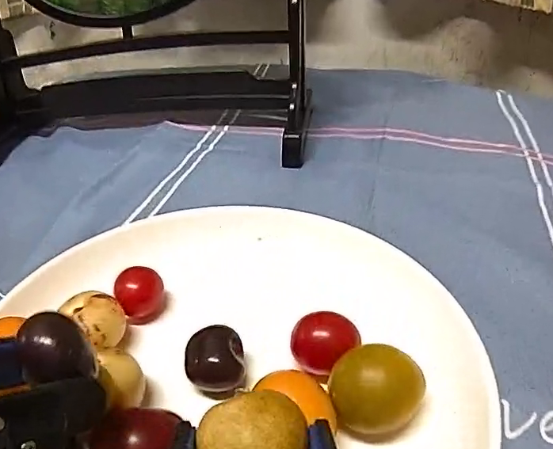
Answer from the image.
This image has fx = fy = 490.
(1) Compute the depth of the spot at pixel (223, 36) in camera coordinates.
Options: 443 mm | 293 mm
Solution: 443 mm
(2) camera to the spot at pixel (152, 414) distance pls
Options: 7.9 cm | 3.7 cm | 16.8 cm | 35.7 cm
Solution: 16.8 cm
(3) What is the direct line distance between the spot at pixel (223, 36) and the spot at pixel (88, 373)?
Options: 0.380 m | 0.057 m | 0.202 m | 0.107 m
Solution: 0.380 m
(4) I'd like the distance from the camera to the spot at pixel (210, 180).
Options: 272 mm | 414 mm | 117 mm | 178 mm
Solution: 414 mm
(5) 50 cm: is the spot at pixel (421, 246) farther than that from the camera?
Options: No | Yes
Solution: No
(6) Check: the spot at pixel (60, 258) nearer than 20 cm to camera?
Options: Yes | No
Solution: No
